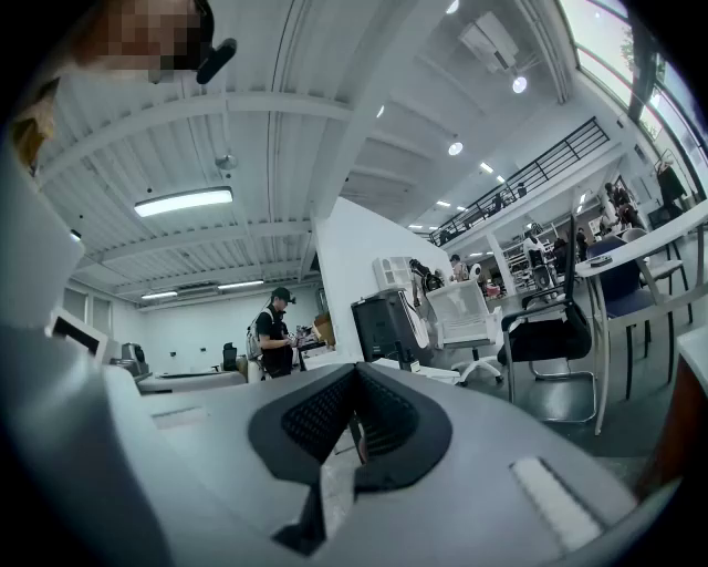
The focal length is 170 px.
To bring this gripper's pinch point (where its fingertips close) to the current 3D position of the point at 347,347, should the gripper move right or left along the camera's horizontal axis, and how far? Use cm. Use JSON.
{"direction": "left", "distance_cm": 8.9}

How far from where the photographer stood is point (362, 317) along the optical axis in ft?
6.659

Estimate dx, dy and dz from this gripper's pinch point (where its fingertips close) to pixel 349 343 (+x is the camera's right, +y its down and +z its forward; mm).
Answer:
(-75, 731, 1891)

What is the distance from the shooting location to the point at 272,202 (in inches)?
82.02

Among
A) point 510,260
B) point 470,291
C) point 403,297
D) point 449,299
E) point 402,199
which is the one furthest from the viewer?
point 402,199

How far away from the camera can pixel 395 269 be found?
3481 millimetres

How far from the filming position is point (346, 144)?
1.291 meters

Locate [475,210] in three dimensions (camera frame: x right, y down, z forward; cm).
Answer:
(420.4, -245.9, 489.1)

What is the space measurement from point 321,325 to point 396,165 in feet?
19.117

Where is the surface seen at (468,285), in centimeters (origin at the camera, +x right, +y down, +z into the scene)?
(84.1, 3.2, 110.6)

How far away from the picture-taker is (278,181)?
1.763 m

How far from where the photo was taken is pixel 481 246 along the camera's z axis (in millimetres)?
5151

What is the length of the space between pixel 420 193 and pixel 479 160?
2584mm

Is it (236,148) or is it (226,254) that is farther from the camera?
(226,254)

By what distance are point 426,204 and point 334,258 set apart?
573.0 cm

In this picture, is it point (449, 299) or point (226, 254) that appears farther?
point (226, 254)

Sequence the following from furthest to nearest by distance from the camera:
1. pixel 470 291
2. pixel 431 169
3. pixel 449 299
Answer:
pixel 431 169, pixel 449 299, pixel 470 291

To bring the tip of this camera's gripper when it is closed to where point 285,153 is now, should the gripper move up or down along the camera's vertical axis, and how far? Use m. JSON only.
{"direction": "up", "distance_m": 1.397}

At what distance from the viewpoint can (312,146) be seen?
1461 millimetres

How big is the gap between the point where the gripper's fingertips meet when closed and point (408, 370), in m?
0.876

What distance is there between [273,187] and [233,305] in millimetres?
3879

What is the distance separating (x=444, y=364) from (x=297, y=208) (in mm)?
2934

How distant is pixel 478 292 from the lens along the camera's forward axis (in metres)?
1.084

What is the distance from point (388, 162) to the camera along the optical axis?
5022mm

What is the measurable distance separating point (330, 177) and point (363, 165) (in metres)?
4.370

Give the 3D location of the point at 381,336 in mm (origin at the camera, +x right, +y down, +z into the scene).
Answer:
(287, 624, 1818)

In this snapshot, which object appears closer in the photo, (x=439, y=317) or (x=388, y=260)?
(x=439, y=317)
